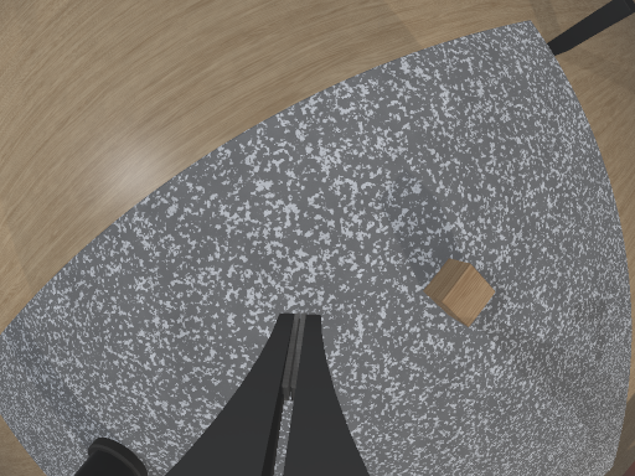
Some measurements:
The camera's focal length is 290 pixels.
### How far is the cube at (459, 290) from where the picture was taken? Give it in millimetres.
around 224 millimetres

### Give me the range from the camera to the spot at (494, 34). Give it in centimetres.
around 25.6 centimetres

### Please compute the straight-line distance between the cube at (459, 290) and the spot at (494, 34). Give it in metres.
around 0.318 metres

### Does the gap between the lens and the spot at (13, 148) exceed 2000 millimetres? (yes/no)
no

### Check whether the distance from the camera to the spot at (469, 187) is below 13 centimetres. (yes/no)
no

